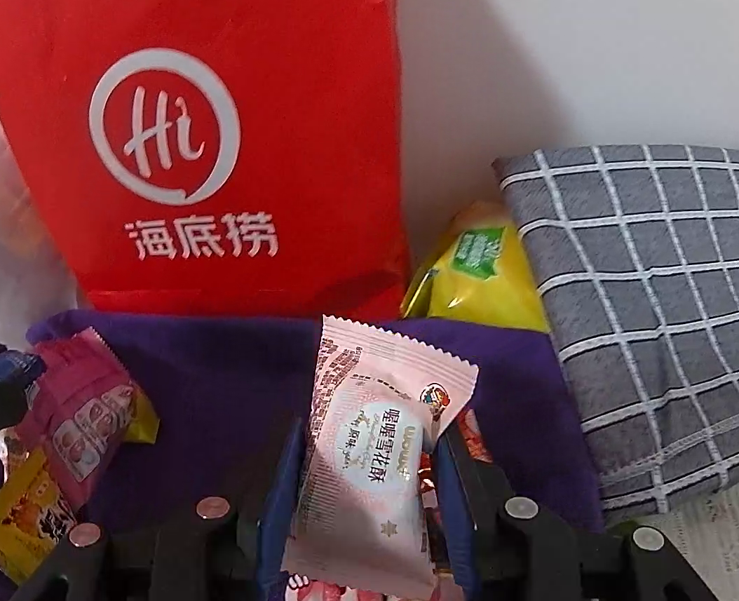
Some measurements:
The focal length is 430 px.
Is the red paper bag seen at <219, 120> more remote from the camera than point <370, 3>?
Yes.
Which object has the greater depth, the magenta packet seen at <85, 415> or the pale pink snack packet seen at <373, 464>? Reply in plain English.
the magenta packet
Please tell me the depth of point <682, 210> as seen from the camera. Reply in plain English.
About 24 cm from the camera.
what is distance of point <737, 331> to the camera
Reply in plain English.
Maybe 21 cm.
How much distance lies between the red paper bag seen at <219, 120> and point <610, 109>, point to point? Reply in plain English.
28 cm
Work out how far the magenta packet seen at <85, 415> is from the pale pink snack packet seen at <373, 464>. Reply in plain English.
Estimated: 17 cm.
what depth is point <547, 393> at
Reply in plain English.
The camera is 20 cm from point <547, 393>.
